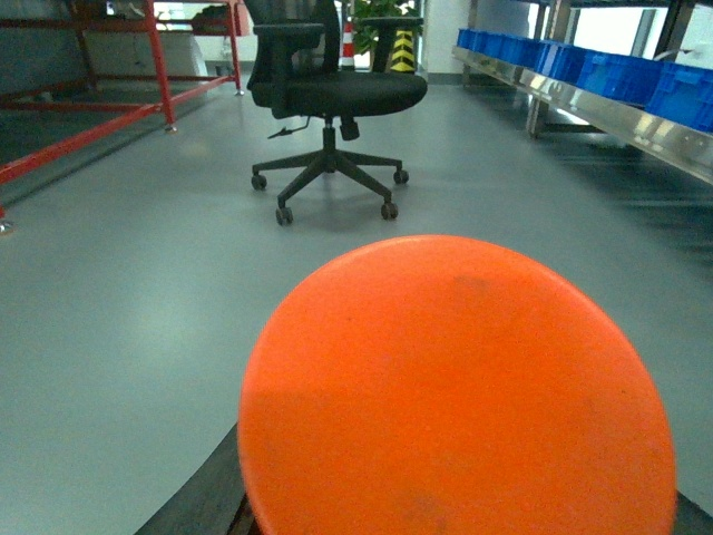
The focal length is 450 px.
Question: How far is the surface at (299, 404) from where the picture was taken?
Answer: About 72 millimetres

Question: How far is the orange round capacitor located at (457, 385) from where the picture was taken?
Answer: About 70 millimetres

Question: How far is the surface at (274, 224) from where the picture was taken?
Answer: About 1527 millimetres

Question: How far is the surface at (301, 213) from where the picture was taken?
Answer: About 1606 millimetres

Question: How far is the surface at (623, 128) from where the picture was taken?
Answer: About 1478 millimetres

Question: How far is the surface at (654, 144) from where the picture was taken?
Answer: About 1329 millimetres

